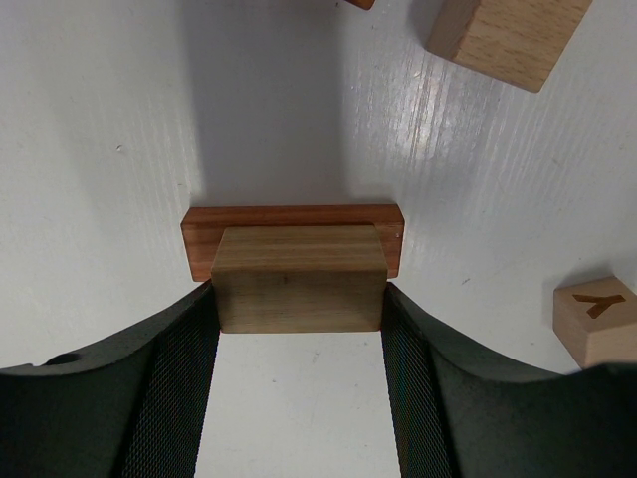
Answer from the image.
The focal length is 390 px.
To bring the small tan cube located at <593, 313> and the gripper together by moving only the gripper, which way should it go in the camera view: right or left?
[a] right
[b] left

[a] right

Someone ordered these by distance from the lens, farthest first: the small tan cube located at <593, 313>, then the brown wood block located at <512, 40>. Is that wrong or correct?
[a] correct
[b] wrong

[a] correct

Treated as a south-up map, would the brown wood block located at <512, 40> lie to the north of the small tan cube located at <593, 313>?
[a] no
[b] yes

[a] no

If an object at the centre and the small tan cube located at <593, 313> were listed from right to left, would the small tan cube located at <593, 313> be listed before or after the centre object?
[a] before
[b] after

[a] before

